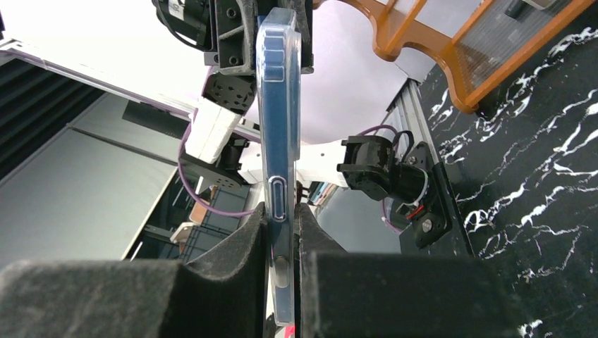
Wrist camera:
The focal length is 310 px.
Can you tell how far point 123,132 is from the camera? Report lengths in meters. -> It's 3.093 meters away.
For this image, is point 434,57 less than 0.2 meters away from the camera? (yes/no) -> no
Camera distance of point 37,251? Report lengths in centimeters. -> Its depth is about 237.3 centimeters.
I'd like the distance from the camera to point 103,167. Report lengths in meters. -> Looks like 2.854 meters.
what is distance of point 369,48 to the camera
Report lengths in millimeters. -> About 667 millimeters from the camera.
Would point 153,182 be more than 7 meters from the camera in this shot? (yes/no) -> no
